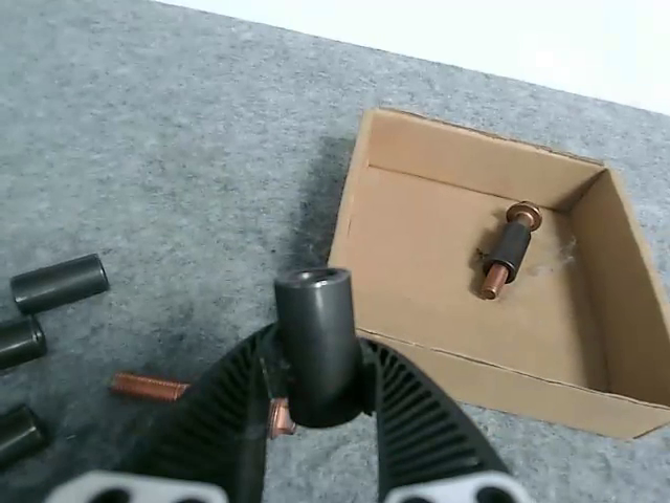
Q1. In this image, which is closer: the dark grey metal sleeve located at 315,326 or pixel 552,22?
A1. Pretty sure it's the dark grey metal sleeve located at 315,326.

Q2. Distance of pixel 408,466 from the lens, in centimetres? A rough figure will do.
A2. It's roughly 8 cm from the lens.

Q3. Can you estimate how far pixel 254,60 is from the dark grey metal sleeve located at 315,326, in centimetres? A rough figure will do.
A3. 31 cm or so.

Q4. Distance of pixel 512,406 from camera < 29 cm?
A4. Yep.

